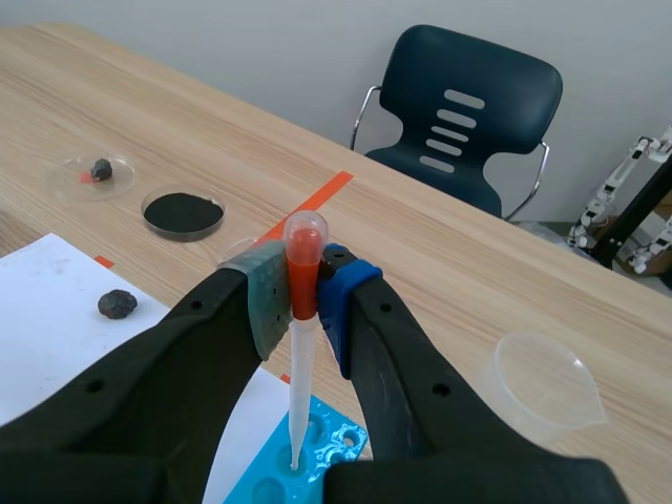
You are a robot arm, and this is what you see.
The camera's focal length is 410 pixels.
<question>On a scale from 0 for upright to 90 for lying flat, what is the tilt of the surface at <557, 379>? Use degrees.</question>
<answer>29</answer>
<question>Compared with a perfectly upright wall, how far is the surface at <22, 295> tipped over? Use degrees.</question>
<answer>89</answer>
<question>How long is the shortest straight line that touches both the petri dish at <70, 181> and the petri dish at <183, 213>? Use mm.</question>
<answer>31</answer>
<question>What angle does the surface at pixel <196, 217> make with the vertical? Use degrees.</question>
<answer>88</answer>
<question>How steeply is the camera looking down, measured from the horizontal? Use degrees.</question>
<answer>43</answer>
